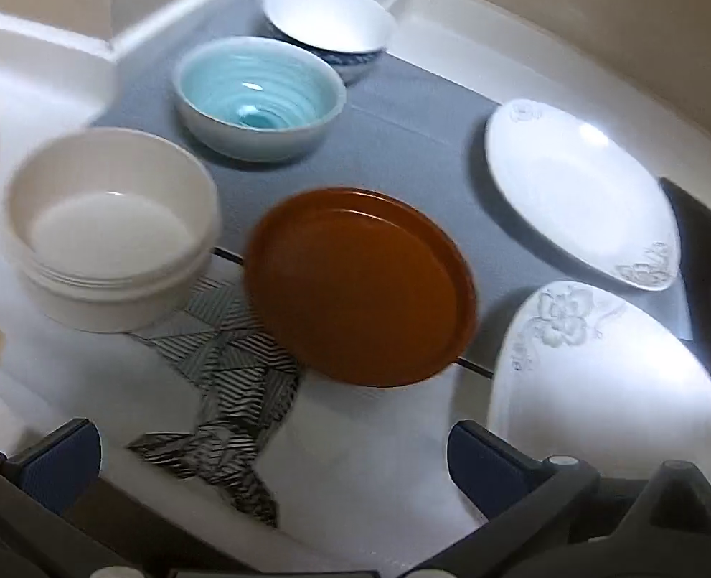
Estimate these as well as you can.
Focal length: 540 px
The point at x=531, y=321 and the grey mat near x=408, y=133: which of them is farther from the lens? The farther one is the grey mat near x=408, y=133.
Tell me the distance from the viewpoint to the point at x=621, y=368. Report lengths in inches. No need to be exact. The depth is 14 inches.
Please tell me the depth of the point at x=705, y=278 as seen from the camera. Report lengths in inches. No need to be exact. That's 19 inches.
How much greater is the camera distance to the point at x=599, y=85 than to the point at x=449, y=258? Report lengths in inches. No need to be exact. Close to 8 inches.
How far does the grey mat near x=408, y=133 sit from the point at x=621, y=368? Report lengths in inches. No need to be exact. Somewhere around 11 inches.
Find the depth of the point at x=427, y=136. Report lengths in inches. No need to be exact. Roughly 19 inches.
Estimate how far the point at x=427, y=136 lies from the point at x=705, y=278 in the physical scene. Report lengths in inches. No need to be exact. Roughly 13 inches in a straight line.
Give the 3D distance separating the point at x=531, y=321 and the point at x=449, y=258. Report lengths in inches. No need to be exact. The distance is about 3 inches.
